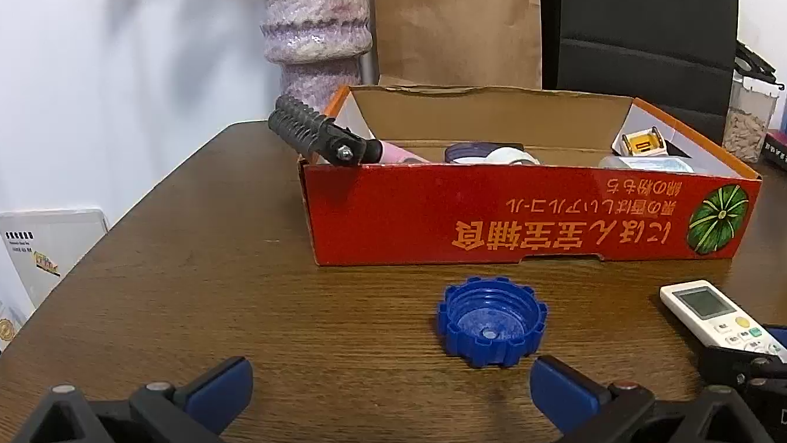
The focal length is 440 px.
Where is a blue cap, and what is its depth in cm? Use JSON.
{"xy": [492, 321], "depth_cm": 21.5}
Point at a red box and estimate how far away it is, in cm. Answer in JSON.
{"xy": [530, 227], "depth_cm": 25.4}
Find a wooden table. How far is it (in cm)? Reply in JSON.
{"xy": [190, 271], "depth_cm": 27.3}
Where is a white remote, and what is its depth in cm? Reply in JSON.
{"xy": [714, 315], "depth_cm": 19.6}
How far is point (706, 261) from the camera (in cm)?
26.6
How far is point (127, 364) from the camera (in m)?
0.200
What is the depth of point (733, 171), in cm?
26.0
